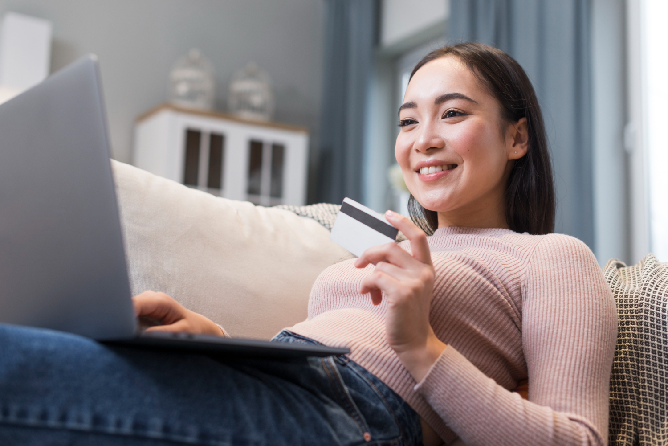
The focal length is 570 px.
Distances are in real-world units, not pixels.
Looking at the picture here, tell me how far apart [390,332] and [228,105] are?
10.7ft

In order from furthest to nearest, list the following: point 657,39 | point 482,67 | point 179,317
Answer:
point 657,39 → point 482,67 → point 179,317

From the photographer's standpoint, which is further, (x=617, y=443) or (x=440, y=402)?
(x=617, y=443)

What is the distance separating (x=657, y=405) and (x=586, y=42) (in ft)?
5.69

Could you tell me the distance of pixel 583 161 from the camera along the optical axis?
2.15 meters

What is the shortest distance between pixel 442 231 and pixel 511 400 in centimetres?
46

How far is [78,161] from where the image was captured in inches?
20.8

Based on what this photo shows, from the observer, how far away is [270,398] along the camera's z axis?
620 mm

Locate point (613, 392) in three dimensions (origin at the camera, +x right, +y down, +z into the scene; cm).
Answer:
(43, 26, 88)

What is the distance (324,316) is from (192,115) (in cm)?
253

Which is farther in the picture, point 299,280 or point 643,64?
point 643,64

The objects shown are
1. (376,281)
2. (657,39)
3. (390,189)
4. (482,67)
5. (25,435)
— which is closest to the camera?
(25,435)

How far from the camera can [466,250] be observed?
964 mm

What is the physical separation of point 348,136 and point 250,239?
8.13 feet

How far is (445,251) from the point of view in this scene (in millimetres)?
1006

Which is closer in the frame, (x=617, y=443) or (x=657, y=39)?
(x=617, y=443)

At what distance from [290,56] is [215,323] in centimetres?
333

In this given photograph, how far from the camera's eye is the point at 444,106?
3.42 feet

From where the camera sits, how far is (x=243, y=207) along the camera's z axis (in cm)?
127

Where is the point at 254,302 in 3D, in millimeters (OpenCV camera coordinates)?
(-155, 153, 1111)

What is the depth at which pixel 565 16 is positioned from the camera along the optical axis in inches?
88.8

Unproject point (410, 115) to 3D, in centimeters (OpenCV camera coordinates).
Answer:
(15, -20, 109)

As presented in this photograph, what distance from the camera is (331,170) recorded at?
373 centimetres
